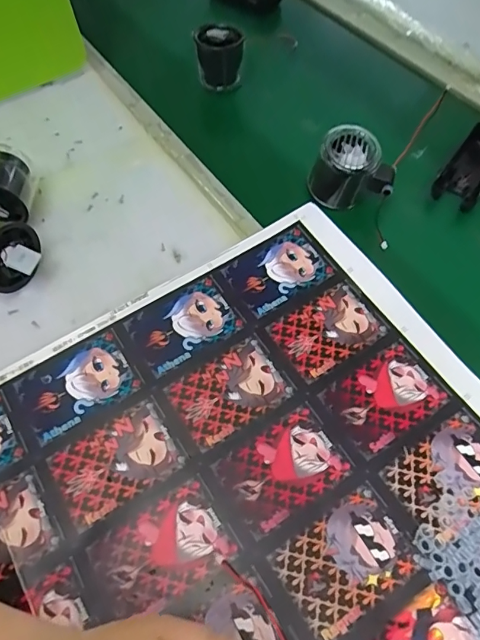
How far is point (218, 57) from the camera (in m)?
0.54
